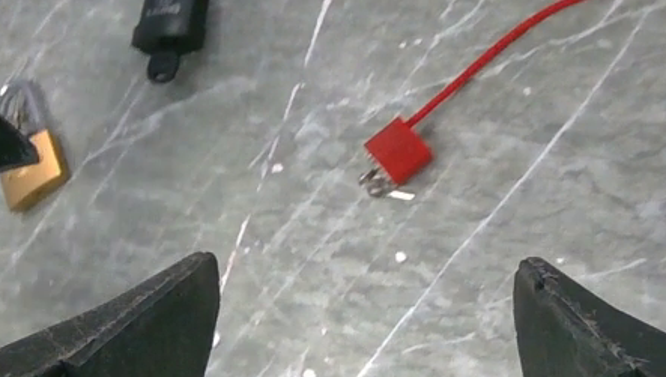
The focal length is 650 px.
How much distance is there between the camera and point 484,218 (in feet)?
1.294

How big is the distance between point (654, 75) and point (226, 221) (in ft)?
0.978

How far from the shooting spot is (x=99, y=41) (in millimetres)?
566

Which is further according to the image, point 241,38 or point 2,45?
point 2,45

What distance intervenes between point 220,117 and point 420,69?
156 millimetres

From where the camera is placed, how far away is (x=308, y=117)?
463mm

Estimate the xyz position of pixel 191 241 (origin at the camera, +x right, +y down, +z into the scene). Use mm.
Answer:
(-100, 38, 480)

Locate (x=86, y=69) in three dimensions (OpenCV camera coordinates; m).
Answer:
(-0.204, -0.099, 0.565)

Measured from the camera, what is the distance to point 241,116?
0.487m

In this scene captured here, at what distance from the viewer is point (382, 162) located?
0.407 meters

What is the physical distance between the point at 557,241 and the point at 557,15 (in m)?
0.145

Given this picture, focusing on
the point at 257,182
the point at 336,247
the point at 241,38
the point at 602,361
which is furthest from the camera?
the point at 241,38

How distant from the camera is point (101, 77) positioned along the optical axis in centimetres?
55.5

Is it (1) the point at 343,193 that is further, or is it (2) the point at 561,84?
(1) the point at 343,193

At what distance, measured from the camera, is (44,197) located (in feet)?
1.803

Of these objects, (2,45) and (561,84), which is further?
(2,45)

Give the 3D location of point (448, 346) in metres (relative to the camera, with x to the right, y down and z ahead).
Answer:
(0.070, 0.094, 0.386)

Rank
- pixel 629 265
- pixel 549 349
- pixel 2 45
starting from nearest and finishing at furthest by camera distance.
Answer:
pixel 549 349
pixel 629 265
pixel 2 45

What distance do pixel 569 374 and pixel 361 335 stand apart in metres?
0.318

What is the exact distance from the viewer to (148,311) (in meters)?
0.109

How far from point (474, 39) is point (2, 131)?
31.1cm

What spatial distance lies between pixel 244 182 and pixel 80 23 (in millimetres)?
233

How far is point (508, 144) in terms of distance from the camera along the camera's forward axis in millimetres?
398
